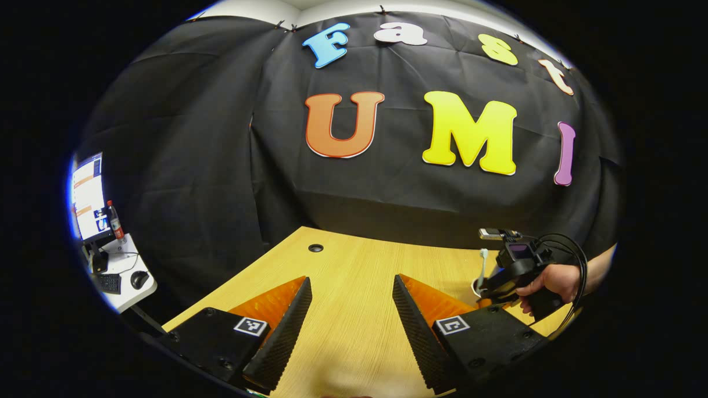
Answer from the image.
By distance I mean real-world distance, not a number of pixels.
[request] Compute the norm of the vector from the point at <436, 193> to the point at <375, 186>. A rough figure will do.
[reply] They're about 204mm apart.
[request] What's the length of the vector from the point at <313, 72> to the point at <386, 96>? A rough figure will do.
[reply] approx 327mm
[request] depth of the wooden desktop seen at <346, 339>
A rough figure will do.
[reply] About 260mm.
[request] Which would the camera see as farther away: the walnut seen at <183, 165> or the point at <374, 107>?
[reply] I don't see any walnut in this image.
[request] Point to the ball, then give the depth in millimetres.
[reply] The camera can't see the ball from here.
